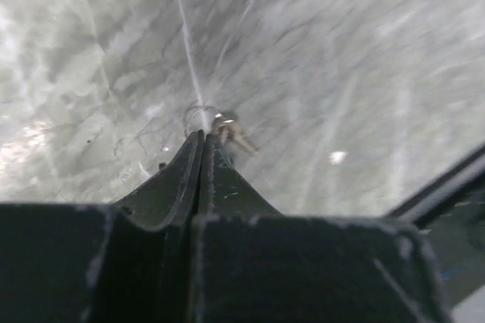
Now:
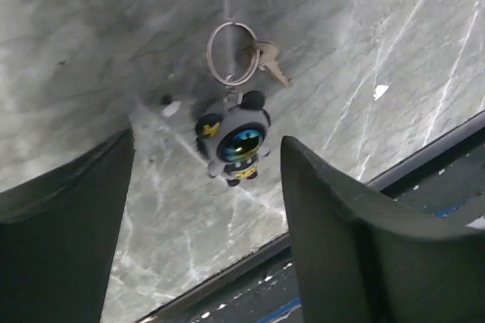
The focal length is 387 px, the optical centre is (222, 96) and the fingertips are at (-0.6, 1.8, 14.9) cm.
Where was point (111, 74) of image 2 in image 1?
[122, 148]
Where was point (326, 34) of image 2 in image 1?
[279, 114]
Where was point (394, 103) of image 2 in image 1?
[353, 168]
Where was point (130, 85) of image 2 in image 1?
[135, 156]
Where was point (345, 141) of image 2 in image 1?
[316, 201]
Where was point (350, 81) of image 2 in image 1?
[308, 149]
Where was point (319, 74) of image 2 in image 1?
[280, 144]
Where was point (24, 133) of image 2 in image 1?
[62, 192]
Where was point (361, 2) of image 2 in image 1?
[302, 89]
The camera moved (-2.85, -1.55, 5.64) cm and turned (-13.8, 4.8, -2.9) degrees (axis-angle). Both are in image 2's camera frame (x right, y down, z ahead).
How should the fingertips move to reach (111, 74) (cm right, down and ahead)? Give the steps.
Match in image 1: (122, 148)
Lens distortion: small
Corrected for the turn = (122, 148) rotated by (13.8, -4.8, 2.9) degrees = (86, 48)
Shift in y = 48 - 74 = -26 px
Pixels from centre = 48 - 96 = -48 px
Depth = (focal length * move down - pixels from centre * move ahead) / shift = (387 * (-1.55) - (-48) * 5.64) / (-26) = (-599.85 - (-270.72)) / (-26) = -329.13 / (-26) = 12.7 cm
Right of the camera = (x - centre x) * depth / focal length = (111 - 222) * 12.7 / 387 = -3.6 cm
Down from the camera = (y - centre y) * depth / focal length = (74 - 96) * 12.7 / 387 = -0.7 cm
From the fingertips = (right, down, depth) - fingertips = (-3.6, -0.7, 12.7) - (-0.6, 1.8, 14.9) = (-3.0, -2.5, -2.2) cm
Is that point where the fingertips would close? no
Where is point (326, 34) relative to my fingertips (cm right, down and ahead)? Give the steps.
Match in image 1: (279, 114)
Lens distortion: small
Corrected for the turn = (279, 114) rotated by (13.8, -4.8, 2.9) degrees = (248, 22)
Shift in x = 248 - 326 = -78 px
Pixels from centre = 248 - 222 = 26 px
Depth = (focal length * move right - pixels from centre * move ahead) / shift = (387 * (-2.85) - 26 * 5.64) / (-78) = (-1102.95 - 146.64) / (-78) = -1249.59 / (-78) = 16.0 cm
Right of the camera = (x - centre x) * depth / focal length = (326 - 222) * 16.0 / 387 = 4.3 cm
Down from the camera = (y - centre y) * depth / focal length = (34 - 96) * 16.0 / 387 = -2.6 cm
From the fingertips = (right, down, depth) - fingertips = (4.3, -2.6, 16.0) - (-0.6, 1.8, 14.9) = (4.9, -4.4, 1.1) cm
Is that point where the fingertips would close? no
